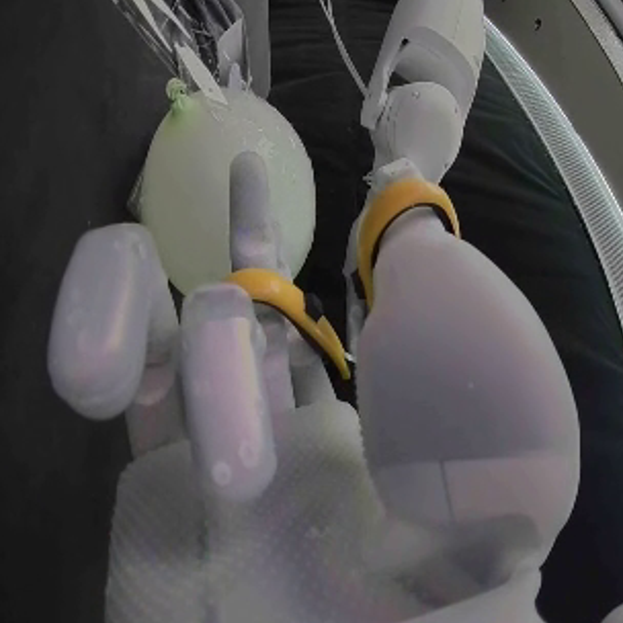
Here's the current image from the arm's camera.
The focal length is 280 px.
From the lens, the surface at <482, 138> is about 1156 millimetres away.
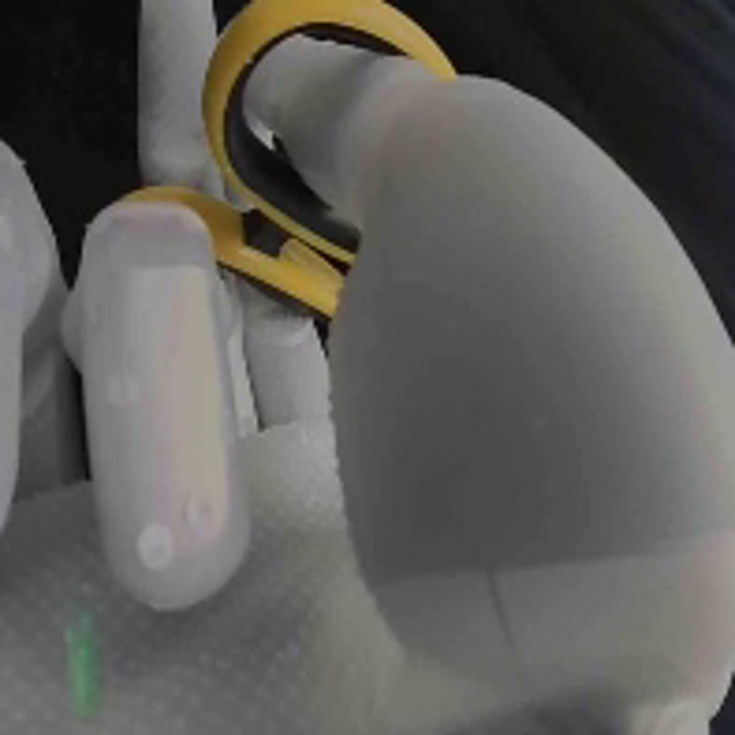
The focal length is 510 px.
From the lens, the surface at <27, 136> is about 429 millimetres away.
